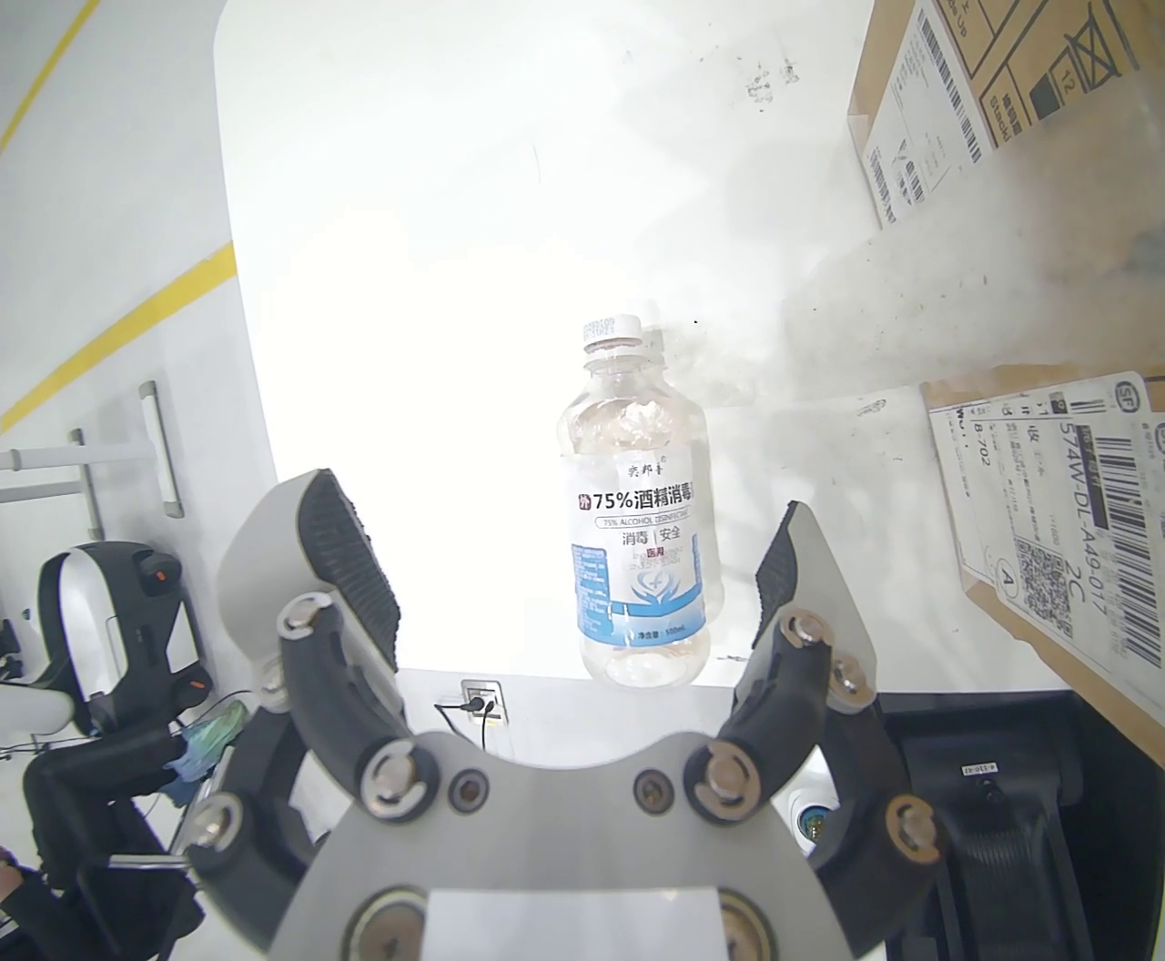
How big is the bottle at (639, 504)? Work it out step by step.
True span ≈ 17.3 cm
Edge pixels: (621, 314), (658, 687)
Span in the image = sqrt((658 - 621)^2 + (687 - 314)^2) = 375 px
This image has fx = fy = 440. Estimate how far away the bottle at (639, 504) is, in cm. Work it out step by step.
Distance = focal length * true span / span in the image = 440 * 17.3 / 375 = 20.3 cm
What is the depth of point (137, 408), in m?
1.431
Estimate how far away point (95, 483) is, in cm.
162.1
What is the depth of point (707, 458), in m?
0.236
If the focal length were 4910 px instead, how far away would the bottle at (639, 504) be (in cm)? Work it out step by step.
Distance = focal length * true span / span in the image = 4910 * 17.3 / 375 = 226.5 cm
